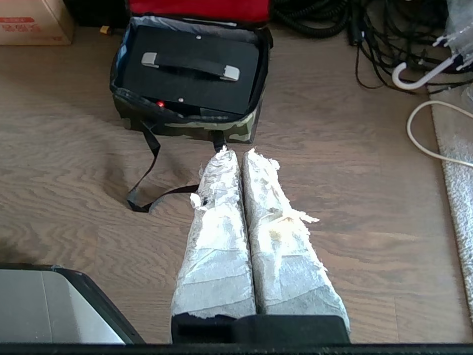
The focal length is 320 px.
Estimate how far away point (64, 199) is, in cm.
72.0
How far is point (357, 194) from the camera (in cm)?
70.7
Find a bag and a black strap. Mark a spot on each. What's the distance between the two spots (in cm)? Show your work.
Bag: at (193, 53), depth ≈ 65.0 cm
Black strap: at (146, 129), depth ≈ 63.5 cm
Offset across the image ≈ 18.2 cm
Depth offset = 65.0 - 63.5 = 1.5 cm
Total distance = √(offset across the image² + depth offset²) = √(18.2² + 1.5²) = 18.3 cm
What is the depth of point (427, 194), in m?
0.705
